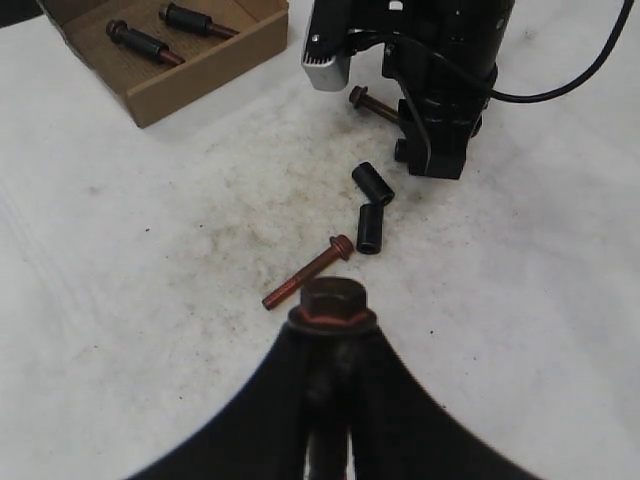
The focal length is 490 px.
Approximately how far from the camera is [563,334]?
34.1 centimetres

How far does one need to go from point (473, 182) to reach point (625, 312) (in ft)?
0.458

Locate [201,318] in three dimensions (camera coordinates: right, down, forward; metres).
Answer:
(-0.080, 0.067, 0.331)

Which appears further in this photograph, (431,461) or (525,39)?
(525,39)

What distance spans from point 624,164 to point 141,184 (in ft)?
1.275

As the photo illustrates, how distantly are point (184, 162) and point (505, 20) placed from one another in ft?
0.808

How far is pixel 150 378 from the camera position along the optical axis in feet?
1.021

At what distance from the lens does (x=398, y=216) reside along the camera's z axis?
0.377 metres

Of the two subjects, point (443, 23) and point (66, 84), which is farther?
point (66, 84)

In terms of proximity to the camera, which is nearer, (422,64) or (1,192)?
(422,64)

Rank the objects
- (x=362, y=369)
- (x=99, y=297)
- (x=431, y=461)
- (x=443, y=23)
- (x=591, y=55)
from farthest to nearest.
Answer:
(x=591, y=55), (x=99, y=297), (x=443, y=23), (x=362, y=369), (x=431, y=461)

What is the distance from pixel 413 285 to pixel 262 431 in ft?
0.950

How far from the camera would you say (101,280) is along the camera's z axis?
13.35 inches

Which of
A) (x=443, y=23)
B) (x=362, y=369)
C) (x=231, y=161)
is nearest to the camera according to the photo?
(x=362, y=369)

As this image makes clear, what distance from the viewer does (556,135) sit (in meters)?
0.422

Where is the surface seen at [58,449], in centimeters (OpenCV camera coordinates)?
(-15.2, 13.4, 29.0)

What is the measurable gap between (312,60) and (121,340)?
21.5 cm

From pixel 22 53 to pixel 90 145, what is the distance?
121 millimetres

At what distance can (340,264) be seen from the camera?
1.165ft

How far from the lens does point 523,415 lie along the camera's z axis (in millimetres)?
314

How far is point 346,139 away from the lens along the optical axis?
1.338 feet

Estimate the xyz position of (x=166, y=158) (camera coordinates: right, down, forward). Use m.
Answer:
(-0.121, -0.047, 0.389)

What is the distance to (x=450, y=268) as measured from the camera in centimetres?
35.9
